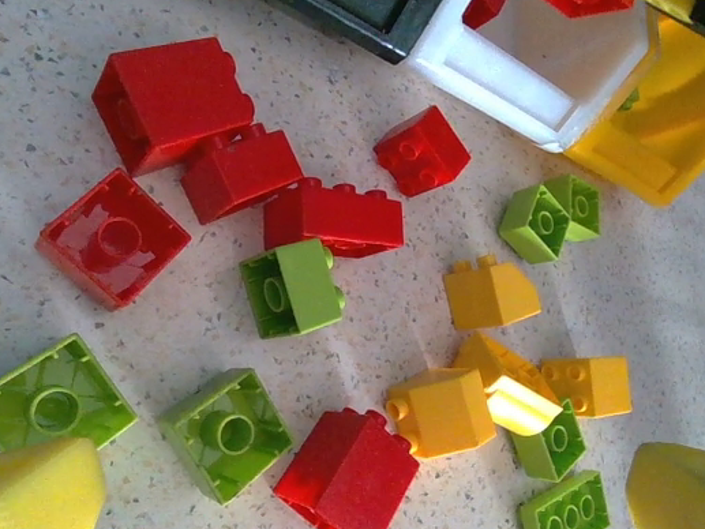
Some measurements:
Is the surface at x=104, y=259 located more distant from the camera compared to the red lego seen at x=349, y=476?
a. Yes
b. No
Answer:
b. No
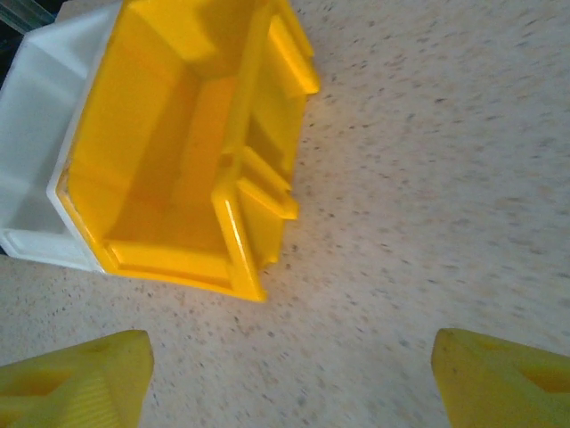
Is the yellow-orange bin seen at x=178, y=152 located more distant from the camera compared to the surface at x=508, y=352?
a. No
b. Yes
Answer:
b. Yes
